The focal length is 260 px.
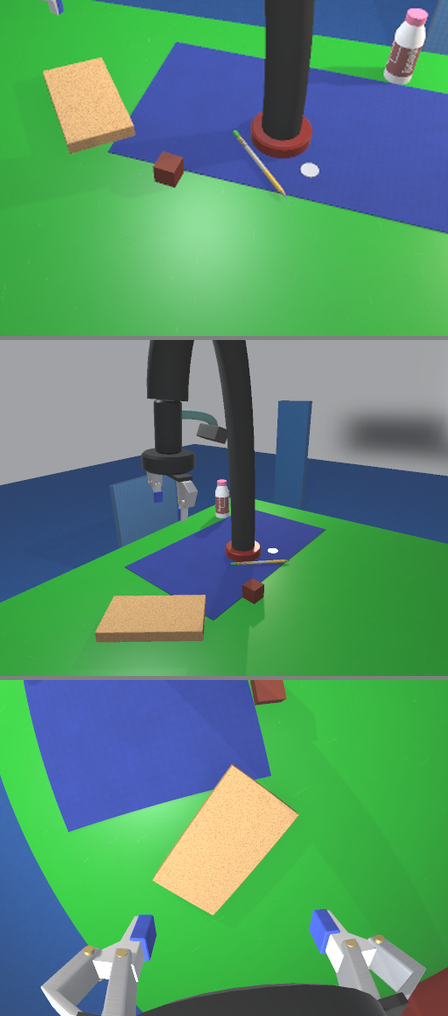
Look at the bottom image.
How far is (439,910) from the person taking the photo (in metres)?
0.401

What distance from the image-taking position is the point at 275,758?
295 millimetres

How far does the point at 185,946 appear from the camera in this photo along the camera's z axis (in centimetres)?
41.1

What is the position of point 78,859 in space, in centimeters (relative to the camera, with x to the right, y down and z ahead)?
(-21.4, 1.8, 34.7)

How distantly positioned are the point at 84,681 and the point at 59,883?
30.3cm

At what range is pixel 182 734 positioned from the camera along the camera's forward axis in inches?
11.07

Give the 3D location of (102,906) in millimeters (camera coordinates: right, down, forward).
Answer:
(-193, 94, 380)

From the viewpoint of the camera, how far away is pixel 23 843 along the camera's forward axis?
1.185m

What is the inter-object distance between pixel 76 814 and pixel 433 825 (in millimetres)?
539

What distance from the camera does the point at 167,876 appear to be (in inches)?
13.06

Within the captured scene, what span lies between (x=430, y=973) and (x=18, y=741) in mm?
1001

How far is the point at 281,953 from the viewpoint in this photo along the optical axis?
421 mm

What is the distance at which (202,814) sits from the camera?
0.980 ft

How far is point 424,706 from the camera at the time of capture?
0.257m

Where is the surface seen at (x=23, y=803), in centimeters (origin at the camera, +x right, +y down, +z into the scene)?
(-30.1, -6.5, 30.9)

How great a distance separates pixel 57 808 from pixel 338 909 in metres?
0.450

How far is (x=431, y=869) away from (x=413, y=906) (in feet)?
0.252
